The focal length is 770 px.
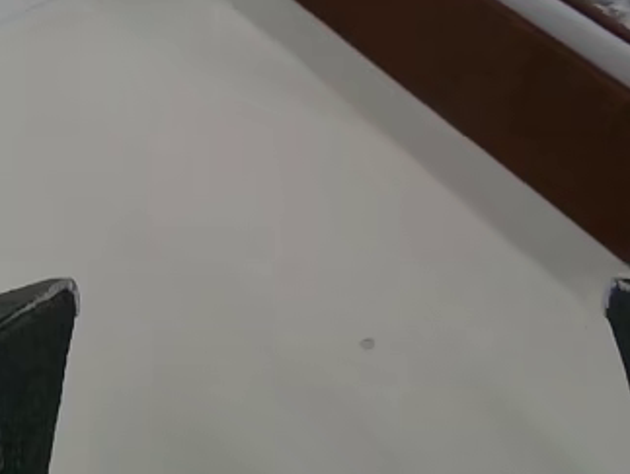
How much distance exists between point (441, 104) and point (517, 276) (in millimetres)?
68

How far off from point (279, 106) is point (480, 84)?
2.69 inches

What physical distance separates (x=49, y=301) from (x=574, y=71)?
0.538 ft

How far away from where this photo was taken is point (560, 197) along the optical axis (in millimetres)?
237

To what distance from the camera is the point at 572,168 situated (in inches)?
8.94

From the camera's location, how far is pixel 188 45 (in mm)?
283

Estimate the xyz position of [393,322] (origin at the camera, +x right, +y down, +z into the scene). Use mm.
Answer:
(21, 24, 215)

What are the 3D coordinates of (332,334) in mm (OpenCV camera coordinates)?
(5, 27, 211)

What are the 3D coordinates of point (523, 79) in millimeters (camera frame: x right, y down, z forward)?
(60, -46, 224)

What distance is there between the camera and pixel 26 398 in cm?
8.1

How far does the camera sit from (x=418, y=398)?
199 mm

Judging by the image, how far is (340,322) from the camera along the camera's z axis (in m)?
0.21

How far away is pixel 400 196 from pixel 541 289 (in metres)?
0.05

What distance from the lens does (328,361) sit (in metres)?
0.20

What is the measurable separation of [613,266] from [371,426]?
9.0cm

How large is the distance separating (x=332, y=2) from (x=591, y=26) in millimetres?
106

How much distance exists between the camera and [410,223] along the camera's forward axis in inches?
9.30

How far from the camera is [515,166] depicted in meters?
0.25
